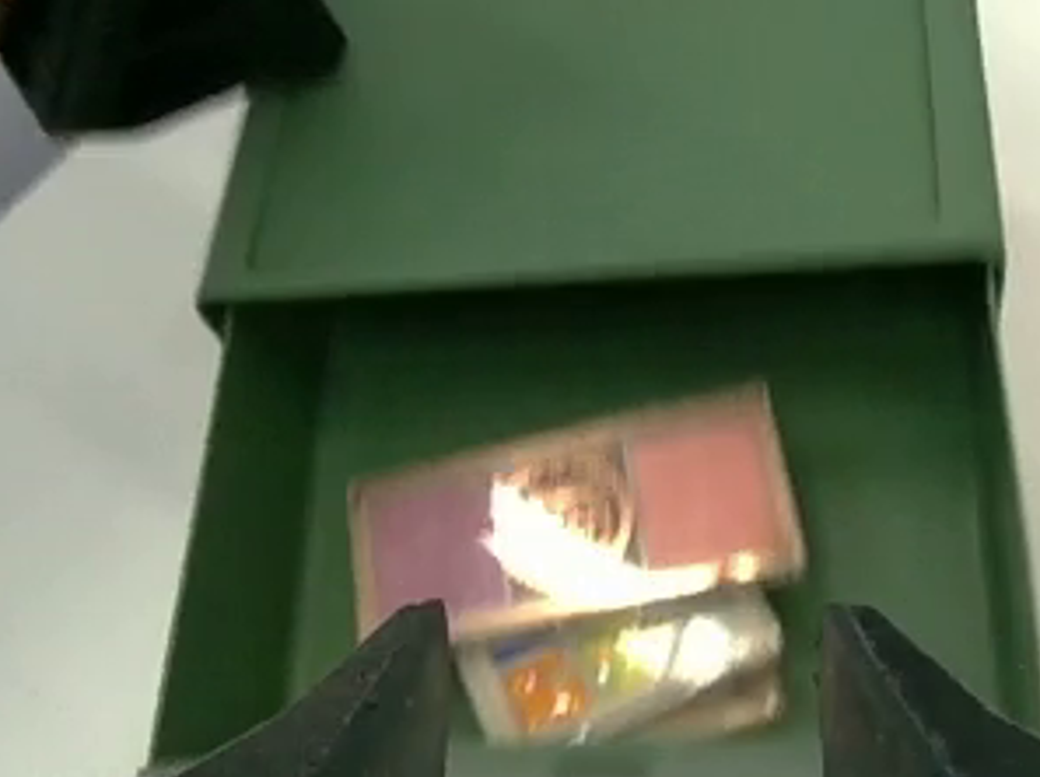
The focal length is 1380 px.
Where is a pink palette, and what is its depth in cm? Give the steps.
Pixel: (646, 505)
Edge pixels: (360, 568), (785, 479)
Size in pixels = √((785 − 360)² + (568 − 479)²) = 434 px
Actual size ≈ 10.0 cm
Distance = focal length × actual size / size in pixels = 1380 × 10.0 / 434 = 31.8 cm
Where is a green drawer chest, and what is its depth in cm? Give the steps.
Pixel: (646, 145)
Edge pixels: (204, 294), (1000, 228)
Size in pixels = √((1000 − 204)² + (294 − 228)²) = 799 px
Actual size ≈ 17.9 cm
Distance = focal length × actual size / size in pixels = 1380 × 17.9 / 799 = 30.9 cm
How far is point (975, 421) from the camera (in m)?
0.325
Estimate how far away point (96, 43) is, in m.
0.274
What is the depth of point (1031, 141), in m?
0.564
